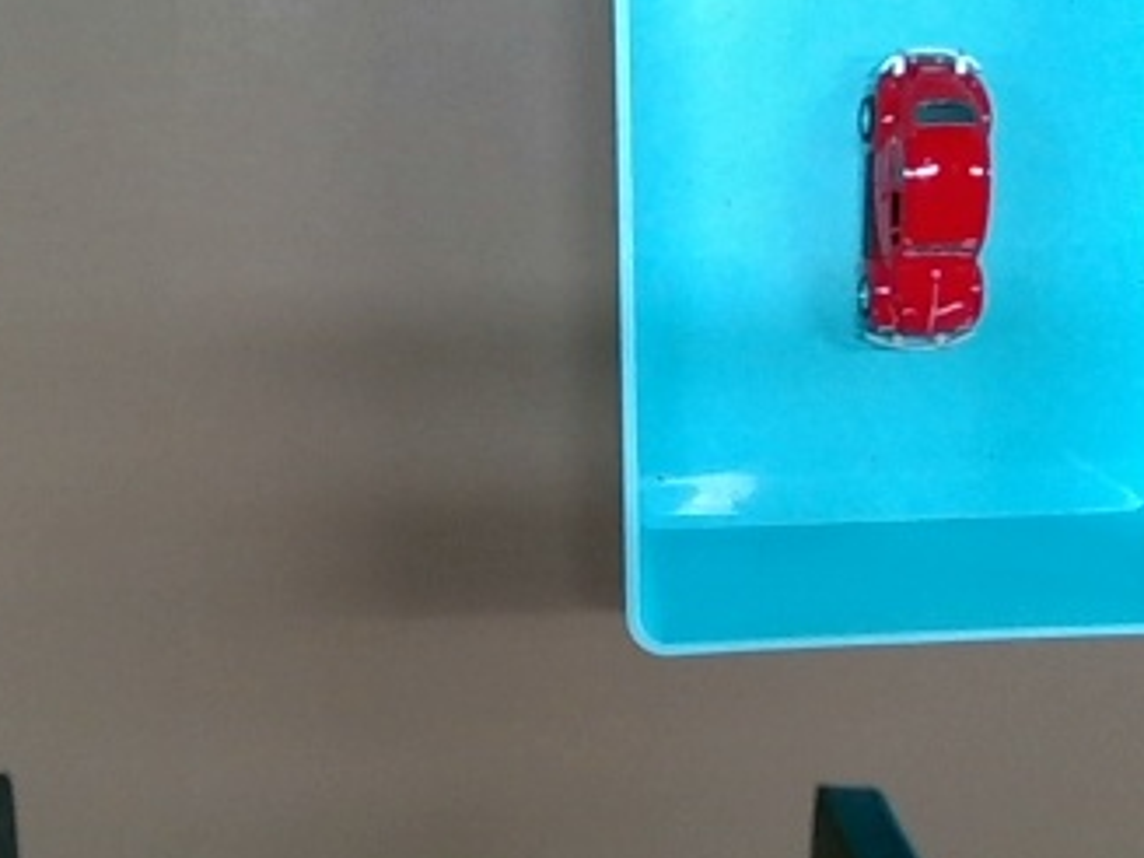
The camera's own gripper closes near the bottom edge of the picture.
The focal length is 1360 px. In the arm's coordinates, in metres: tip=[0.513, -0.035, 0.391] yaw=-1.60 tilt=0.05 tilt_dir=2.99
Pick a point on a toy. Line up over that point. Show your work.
Toy: at (921, 120)
Going straight down, the gripper lands at: (485, 318)
Error right in the picture ≈ 0.164 m
Error up in the picture ≈ 0.079 m
Picture right, in the arm's axes = (cos(yaw), sin(yaw)) = (cos(-1.60), sin(-1.60)) = (-0.029, -1.000)
Picture up, in the arm's axes = (-sin(yaw), cos(yaw)) = (1.000, -0.029)
Move = error right × picture right + error up × picture up = 0.164 × (-0.029, -1.000) + 0.079 × (1.000, -0.029) = (0.074, -0.166) m
Goal = tip + move = (0.513, -0.035) + (0.074, -0.166) = (0.587, -0.201) m
Length of the move = √(0.074² + (-0.166)²) = 0.182 m
Lined up before the move (within 0.02 m)? 0.182 ≥ 0.02, so no
